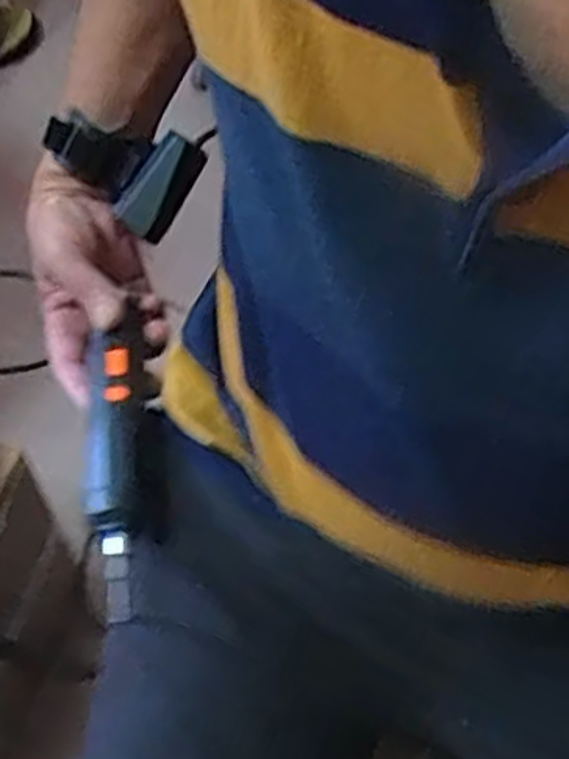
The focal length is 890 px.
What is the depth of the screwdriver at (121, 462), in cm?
51.9
